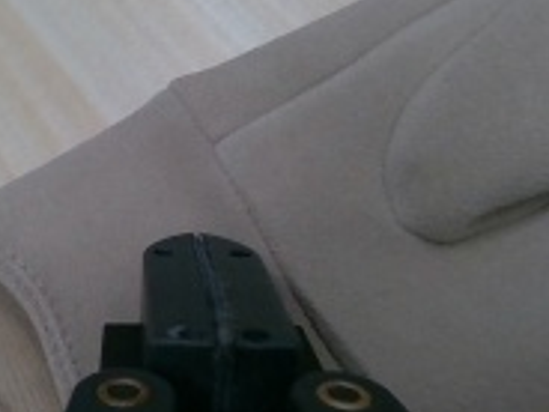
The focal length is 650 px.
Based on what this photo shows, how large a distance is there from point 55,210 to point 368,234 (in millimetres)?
50

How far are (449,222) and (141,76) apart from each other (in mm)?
70

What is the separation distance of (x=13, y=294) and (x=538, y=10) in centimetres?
9.6

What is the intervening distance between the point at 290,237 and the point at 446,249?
22mm

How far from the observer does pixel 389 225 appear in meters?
0.103

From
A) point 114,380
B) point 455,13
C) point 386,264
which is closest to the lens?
point 114,380

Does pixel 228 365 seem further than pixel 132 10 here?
No

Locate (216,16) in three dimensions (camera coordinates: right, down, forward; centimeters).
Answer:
(-1.3, -4.1, 14.4)

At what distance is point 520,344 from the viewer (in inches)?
3.80

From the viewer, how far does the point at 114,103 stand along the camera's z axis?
5.29 inches

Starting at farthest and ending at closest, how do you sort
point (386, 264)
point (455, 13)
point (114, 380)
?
point (455, 13), point (386, 264), point (114, 380)

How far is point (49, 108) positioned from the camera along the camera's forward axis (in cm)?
13.3

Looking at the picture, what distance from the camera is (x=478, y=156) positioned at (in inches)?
4.13

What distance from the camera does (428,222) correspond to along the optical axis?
0.336 feet

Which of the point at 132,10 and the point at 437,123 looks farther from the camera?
the point at 132,10

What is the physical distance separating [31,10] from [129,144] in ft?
0.171

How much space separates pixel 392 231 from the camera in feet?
0.337

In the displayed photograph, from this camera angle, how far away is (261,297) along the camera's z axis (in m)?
0.085

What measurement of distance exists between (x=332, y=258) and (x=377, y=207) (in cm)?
1.1

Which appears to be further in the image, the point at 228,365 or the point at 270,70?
the point at 270,70

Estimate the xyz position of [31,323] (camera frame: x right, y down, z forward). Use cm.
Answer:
(-3.7, 1.8, 9.3)

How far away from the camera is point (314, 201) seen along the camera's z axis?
0.348 ft

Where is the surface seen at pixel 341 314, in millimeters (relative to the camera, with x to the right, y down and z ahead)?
(9, 16, 98)
